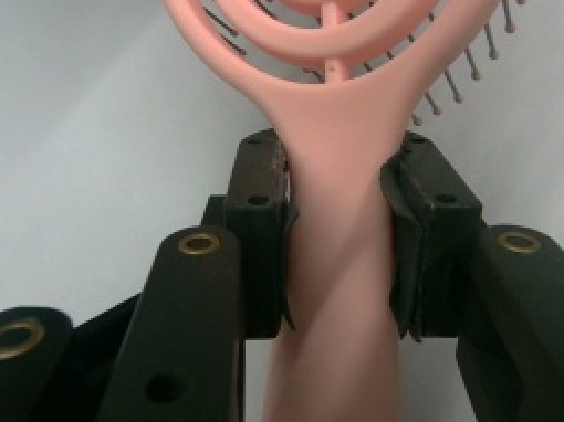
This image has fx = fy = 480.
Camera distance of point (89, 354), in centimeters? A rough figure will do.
Around 7 centimeters.
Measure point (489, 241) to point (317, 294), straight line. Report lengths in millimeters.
Around 31 millimeters.
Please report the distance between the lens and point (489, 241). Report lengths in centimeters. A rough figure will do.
Around 7 centimeters.
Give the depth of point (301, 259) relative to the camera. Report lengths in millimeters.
Around 90 millimeters.
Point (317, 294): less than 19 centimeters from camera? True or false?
True.
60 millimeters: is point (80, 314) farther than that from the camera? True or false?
True.
